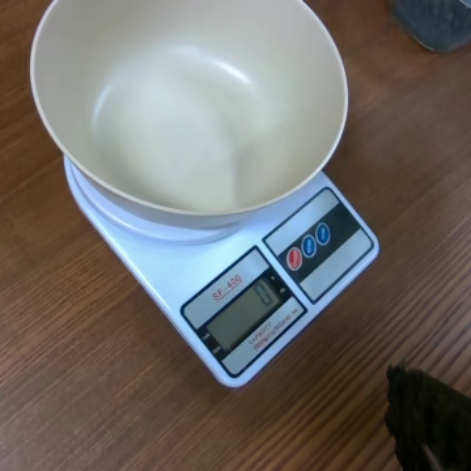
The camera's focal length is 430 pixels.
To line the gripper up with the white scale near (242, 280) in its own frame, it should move 2.9 cm to the right and 7.5 cm down.
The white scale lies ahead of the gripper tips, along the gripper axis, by 16.4 cm.
